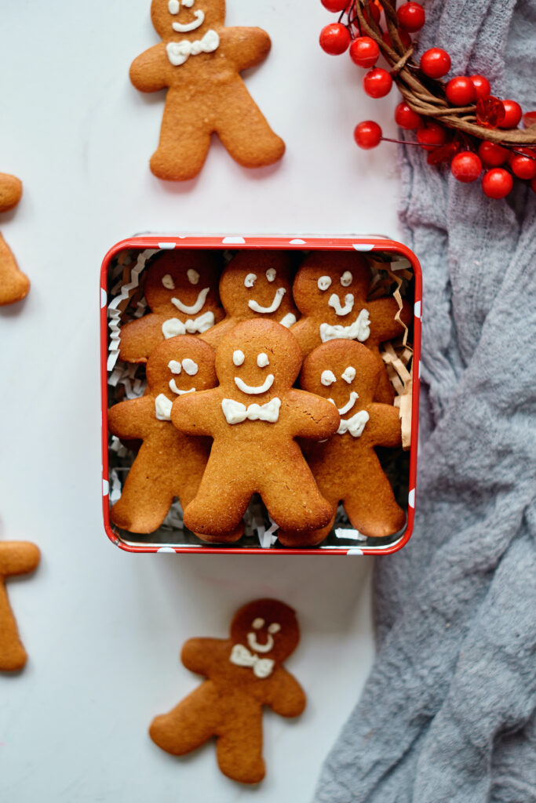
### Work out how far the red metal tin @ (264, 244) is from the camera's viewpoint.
~0.474 m.

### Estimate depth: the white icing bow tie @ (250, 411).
~0.475 m.

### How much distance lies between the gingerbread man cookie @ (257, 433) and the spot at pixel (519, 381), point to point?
~0.145 m.

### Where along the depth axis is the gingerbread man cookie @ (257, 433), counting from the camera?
~0.478 m.

